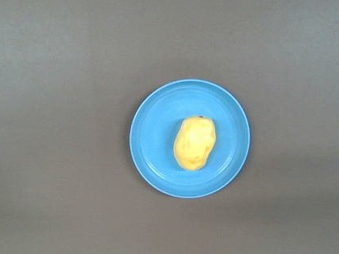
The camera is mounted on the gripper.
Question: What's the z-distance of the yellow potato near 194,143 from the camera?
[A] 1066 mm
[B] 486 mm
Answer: [B] 486 mm

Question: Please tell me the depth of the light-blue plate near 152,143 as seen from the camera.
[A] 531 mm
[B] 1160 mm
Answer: [A] 531 mm

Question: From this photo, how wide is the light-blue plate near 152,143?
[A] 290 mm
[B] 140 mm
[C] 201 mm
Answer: [C] 201 mm

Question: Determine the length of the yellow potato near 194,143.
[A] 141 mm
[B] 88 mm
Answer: [B] 88 mm

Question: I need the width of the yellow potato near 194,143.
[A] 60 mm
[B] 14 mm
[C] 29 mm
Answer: [A] 60 mm

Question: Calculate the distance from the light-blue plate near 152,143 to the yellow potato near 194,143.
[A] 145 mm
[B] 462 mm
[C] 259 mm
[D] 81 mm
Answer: [D] 81 mm

